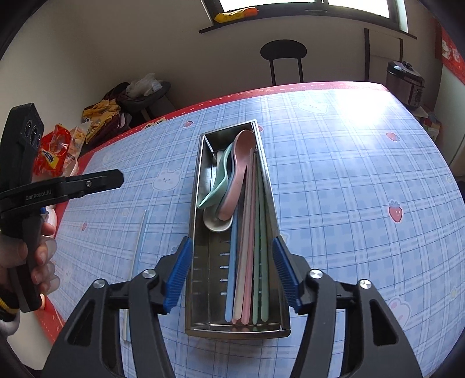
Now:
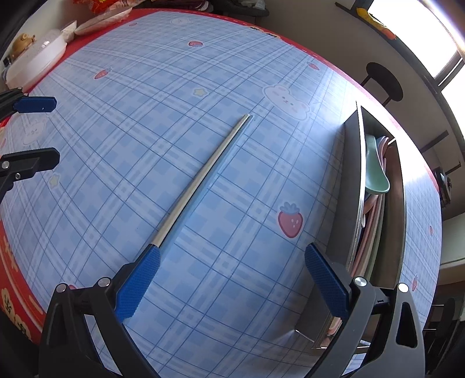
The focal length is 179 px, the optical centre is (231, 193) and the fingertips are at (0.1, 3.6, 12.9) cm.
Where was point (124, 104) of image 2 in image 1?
[100, 239]
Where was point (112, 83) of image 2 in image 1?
[91, 230]
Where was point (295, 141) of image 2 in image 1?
[172, 205]
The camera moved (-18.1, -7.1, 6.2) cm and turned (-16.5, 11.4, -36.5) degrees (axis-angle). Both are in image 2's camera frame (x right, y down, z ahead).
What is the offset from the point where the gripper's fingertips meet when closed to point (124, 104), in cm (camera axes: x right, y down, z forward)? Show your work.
Same point in image 1: (100, 239)
Lens distortion: too large to triangulate
Estimated depth ≈ 15.9 cm
Right of the camera ≈ -12.2 cm
Down from the camera ≈ -10.1 cm
Offset = (right, down, depth) - fingertips = (-12.2, -10.1, 15.9) - (0.1, 3.6, 12.9) = (-12.3, -13.7, 3.0) cm
If I closed now, would that point be between the fingertips? no
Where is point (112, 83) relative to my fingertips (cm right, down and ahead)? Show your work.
Same point in image 1: (91, 230)
Lens distortion: too large to triangulate
Estimated depth ≈ 16.9 cm
Right of the camera ≈ -16.2 cm
Down from the camera ≈ -15.1 cm
Offset = (right, down, depth) - fingertips = (-16.2, -15.1, 16.9) - (0.1, 3.6, 12.9) = (-16.3, -18.7, 4.0) cm
If I closed now, would that point be between the fingertips? no
